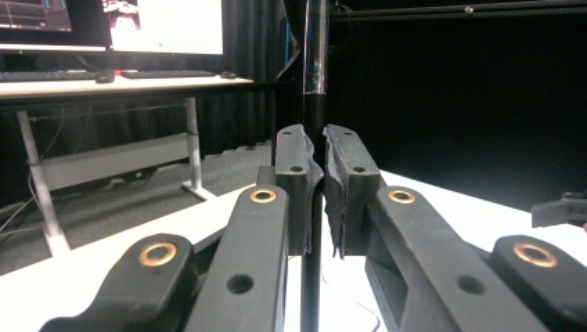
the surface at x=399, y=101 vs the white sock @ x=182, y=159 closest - Not in view
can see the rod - YES
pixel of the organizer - Not in view
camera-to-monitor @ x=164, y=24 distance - 148.0 cm
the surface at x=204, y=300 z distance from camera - 4.8 cm
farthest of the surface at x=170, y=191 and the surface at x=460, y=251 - The surface at x=170, y=191
